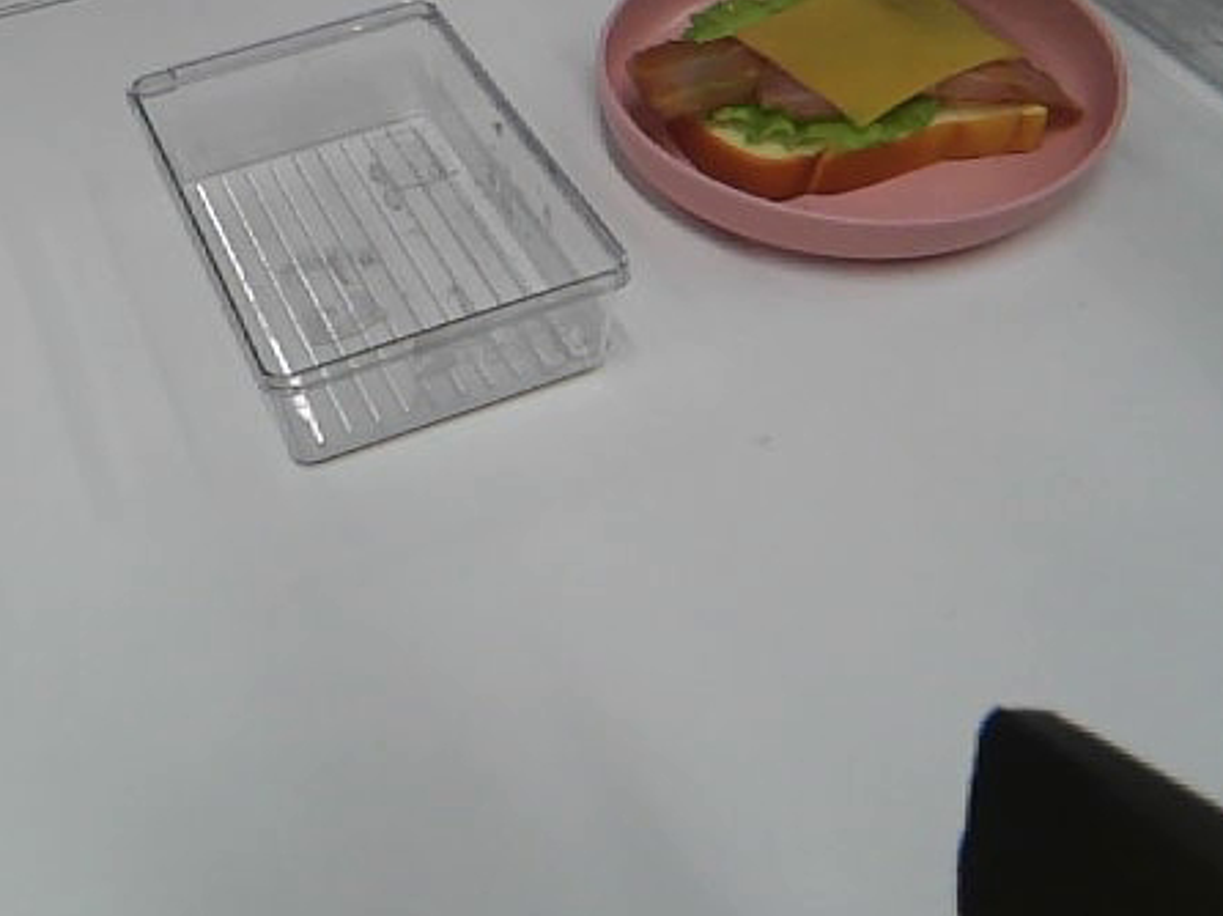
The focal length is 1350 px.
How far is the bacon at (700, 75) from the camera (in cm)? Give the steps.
Real span ≈ 5.0 cm
Edge pixels: (637, 85), (761, 67)
Span in the image = √((761 − 637)² + (85 − 67)²) = 125 px
Distance = focal length × real span / span in the image = 1350 × 5.0 / 125 = 54.0 cm
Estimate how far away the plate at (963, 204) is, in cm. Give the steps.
Real span ≈ 20.6 cm
Edge pixels: (599, 90), (1125, 90)
Span in the image = 1125 − 599 = 526 px
Distance = focal length × real span / span in the image = 1350 × 20.6 / 526 = 52.9 cm
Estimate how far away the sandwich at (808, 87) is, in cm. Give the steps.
Real span ≈ 14.4 cm
Edge pixels: (662, 120), (1010, 43)
Span in the image = √((1010 − 662)² + (120 − 43)²) = 356 px
Distance = focal length × real span / span in the image = 1350 × 14.4 / 356 = 54.6 cm
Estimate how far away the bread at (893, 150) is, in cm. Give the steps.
Real span ≈ 13.9 cm
Edge pixels: (693, 159), (1038, 144)
Span in the image = √((1038 − 693)² + (159 − 144)²) = 345 px
Distance = focal length × real span / span in the image = 1350 × 13.9 / 345 = 54.4 cm
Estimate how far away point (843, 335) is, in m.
0.500
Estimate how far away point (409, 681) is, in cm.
41.3
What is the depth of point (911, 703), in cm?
39.9
